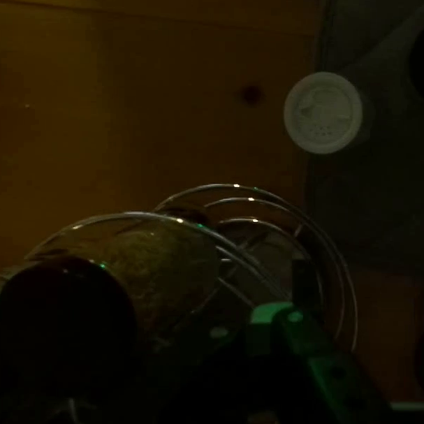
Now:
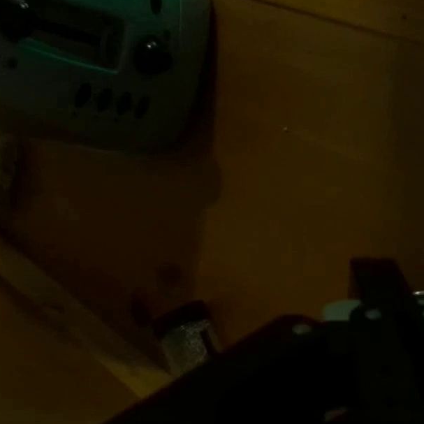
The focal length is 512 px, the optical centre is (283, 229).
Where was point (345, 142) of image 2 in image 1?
[81, 106]
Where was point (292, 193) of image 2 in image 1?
[50, 160]
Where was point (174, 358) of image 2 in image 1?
out of view
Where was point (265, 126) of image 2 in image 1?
[8, 108]
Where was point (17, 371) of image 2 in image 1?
out of view
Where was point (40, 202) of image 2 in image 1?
out of view
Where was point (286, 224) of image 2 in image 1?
[53, 188]
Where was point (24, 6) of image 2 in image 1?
out of view
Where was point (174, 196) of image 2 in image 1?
out of view
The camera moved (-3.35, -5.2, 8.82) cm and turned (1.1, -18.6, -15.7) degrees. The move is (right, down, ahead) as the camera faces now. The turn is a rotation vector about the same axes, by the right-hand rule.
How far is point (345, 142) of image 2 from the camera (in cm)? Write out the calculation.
In image 1: (81, 106)
Lens distortion: small
Without the rotation = (81, 106) rotated by (-1.1, 18.6, 15.7) degrees = (291, 98)
Parallax in x = 291 − 345 = -54 px
Pixels from centre = 291 − 283 = 8 px
Depth = (focal length × move right − pixels from centre × move ahead) ÷ parallax = (512 × (-3.35) − 8 × 8.82) ÷ (-54) = (-1715.2 − 70.56) ÷ (-54) = -1785.76 ÷ (-54) = 33.1 cm
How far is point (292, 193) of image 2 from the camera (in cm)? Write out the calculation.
In image 1: (50, 160)
Lens distortion: small
Without the rotation = (50, 160) rotated by (-1.1, 18.6, 15.7) degrees = (252, 141)
Parallax in y = 141 − 193 = -52 px
Pixels from centre = 141 − 229 = -88 px
Depth = (focal length × move down − pixels from centre × move ahead) ÷ parallax = (512 × (-5.2) − (-88) × 8.82) ÷ (-52) = (-2662.4 − (-776.16)) ÷ (-52) = -1886.24 ÷ (-52) = 36.3 cm
